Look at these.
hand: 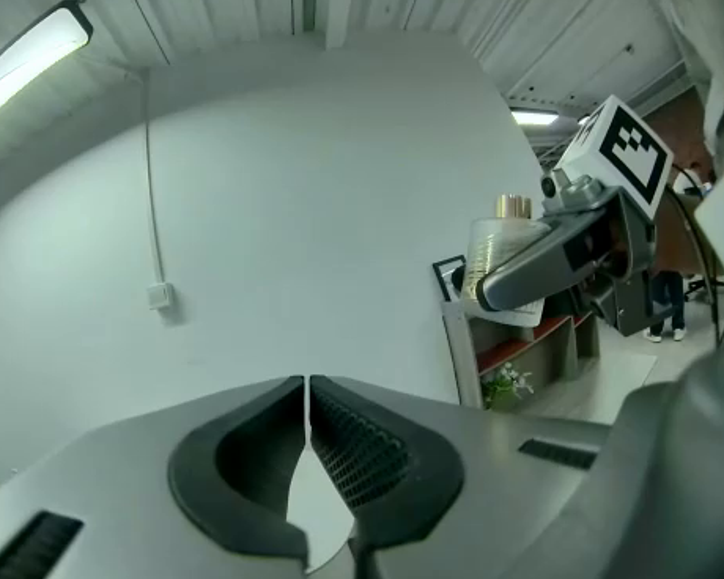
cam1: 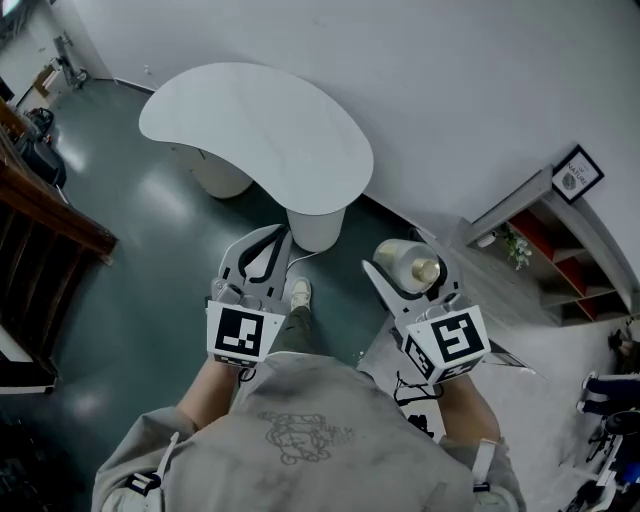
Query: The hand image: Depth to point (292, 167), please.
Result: 81.8 cm
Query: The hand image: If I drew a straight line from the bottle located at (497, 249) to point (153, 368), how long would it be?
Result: 105.9 cm
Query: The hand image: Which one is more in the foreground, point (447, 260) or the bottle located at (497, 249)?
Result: the bottle located at (497, 249)
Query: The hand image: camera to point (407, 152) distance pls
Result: 95.1 cm
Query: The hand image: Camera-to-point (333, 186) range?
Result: 85.7 cm
